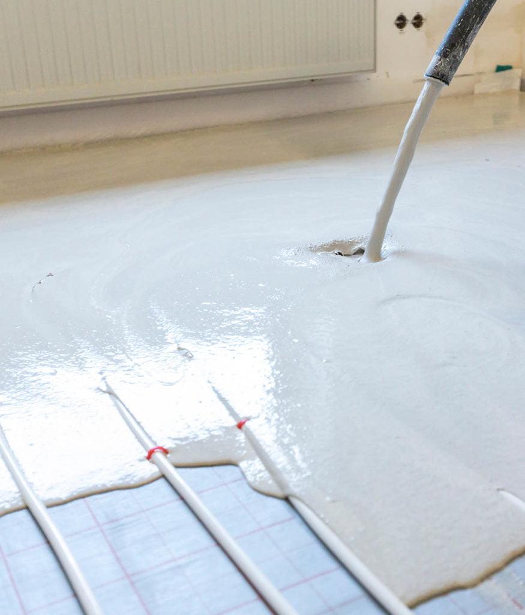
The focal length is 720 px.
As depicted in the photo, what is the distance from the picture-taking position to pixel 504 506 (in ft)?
2.31

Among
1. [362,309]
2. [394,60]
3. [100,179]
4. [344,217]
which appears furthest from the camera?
[394,60]

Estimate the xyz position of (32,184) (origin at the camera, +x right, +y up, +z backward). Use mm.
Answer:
(-603, 323, -1886)

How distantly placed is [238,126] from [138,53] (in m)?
0.45

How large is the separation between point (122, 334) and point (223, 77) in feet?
4.95

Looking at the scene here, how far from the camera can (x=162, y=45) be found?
2.24 meters

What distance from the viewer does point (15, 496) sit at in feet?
2.46

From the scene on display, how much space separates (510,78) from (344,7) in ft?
3.12

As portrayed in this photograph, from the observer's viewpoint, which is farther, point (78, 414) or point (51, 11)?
point (51, 11)

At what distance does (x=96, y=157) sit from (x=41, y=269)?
0.91 meters

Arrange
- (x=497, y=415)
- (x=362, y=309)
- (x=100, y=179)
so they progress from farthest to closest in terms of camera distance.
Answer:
(x=100, y=179) > (x=362, y=309) > (x=497, y=415)

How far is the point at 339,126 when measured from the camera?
247 centimetres

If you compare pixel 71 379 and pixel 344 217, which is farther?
pixel 344 217

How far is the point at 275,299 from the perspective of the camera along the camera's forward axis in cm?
116

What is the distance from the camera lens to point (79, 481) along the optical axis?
0.76 meters

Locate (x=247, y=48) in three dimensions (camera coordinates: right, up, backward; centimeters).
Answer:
(-5, 85, -236)

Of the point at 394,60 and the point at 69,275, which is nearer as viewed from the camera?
the point at 69,275

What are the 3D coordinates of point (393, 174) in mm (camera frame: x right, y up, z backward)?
(239, 241, -1309)

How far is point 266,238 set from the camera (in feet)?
4.70

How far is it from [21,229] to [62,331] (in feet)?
1.77

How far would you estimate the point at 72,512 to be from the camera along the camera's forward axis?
0.73 m

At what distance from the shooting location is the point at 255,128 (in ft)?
8.15

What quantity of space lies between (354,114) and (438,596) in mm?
2273
